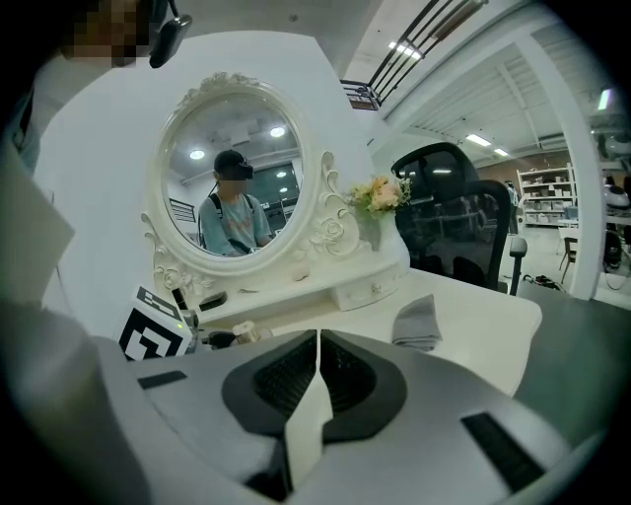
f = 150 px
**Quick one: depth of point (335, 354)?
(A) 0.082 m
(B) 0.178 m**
A

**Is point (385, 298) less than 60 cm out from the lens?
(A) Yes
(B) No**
A

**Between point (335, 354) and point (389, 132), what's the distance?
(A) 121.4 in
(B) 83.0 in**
A

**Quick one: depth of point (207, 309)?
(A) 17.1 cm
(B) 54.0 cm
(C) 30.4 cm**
C

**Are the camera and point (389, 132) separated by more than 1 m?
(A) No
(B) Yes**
B

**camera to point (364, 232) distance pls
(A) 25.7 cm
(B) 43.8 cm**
B

